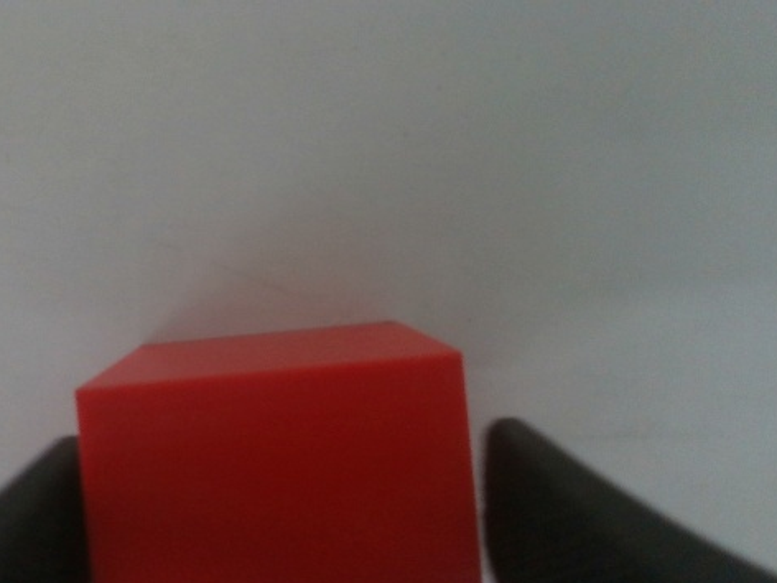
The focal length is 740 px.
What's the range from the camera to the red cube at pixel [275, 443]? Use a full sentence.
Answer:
The depth of the red cube at pixel [275, 443] is 4.0 inches.
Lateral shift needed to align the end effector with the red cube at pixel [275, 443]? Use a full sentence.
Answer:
Compared with the fingertips, the red cube at pixel [275, 443] sits off to the side by 0.2 inches to the left.
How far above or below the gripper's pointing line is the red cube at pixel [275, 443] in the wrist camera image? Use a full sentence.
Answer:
Relative to where the jaws point in the wrist view, the red cube at pixel [275, 443] is 0.6 inches up.
